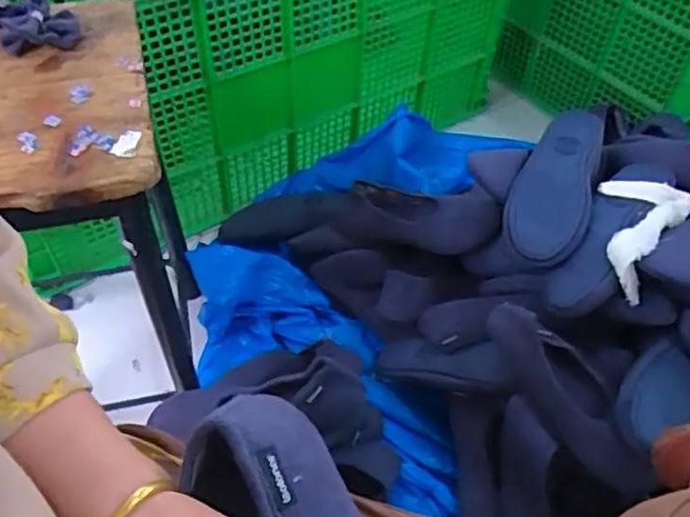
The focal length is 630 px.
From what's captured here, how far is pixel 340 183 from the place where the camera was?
1.184 meters

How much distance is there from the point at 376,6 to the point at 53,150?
701 millimetres

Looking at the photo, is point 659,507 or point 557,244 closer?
point 659,507

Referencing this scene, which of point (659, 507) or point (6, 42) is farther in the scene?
point (6, 42)

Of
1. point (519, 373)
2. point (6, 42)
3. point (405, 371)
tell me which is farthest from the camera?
point (405, 371)

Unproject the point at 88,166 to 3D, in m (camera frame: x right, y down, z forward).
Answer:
(-0.212, -0.076, 0.517)

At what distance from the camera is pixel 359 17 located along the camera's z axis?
3.488ft

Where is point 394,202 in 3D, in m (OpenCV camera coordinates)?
(0.078, -0.090, 1.007)

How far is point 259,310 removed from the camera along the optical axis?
1.018m

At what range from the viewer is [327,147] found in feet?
4.180

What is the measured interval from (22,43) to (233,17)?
381 millimetres

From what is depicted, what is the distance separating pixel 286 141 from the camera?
3.807 feet

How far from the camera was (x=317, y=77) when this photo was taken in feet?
3.581

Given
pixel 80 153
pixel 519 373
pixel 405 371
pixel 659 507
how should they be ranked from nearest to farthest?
pixel 659 507 → pixel 80 153 → pixel 519 373 → pixel 405 371

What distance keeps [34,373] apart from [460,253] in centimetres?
72.2

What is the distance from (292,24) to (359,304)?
0.459m

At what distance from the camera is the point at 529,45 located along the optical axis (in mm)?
1397

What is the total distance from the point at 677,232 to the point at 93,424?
0.718m

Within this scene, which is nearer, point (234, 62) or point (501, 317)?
point (501, 317)

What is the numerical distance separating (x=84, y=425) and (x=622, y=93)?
4.198 feet

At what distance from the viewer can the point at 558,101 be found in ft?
4.695

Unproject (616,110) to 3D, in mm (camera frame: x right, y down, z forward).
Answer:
(543, -296, 1266)

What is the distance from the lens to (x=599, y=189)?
832 millimetres
